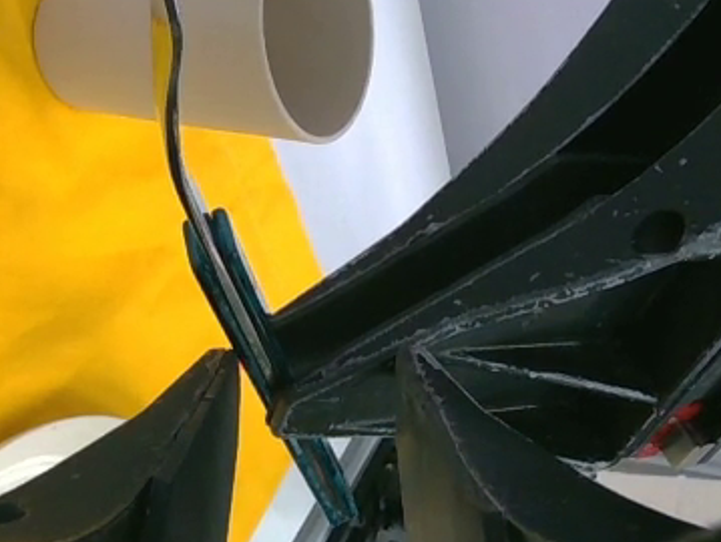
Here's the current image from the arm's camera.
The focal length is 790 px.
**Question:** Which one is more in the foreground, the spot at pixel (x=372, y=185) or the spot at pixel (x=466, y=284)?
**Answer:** The spot at pixel (x=466, y=284).

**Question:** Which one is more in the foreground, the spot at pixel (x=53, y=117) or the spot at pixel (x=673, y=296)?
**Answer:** The spot at pixel (x=673, y=296).

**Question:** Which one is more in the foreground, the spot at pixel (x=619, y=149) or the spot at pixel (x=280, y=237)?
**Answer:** The spot at pixel (x=619, y=149).

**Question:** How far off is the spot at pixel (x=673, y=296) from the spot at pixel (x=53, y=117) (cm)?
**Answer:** 27.5 cm.

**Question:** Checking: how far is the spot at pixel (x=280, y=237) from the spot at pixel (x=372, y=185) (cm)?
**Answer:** 14.2 cm.

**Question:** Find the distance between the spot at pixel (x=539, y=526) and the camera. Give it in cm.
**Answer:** 6.7 cm.

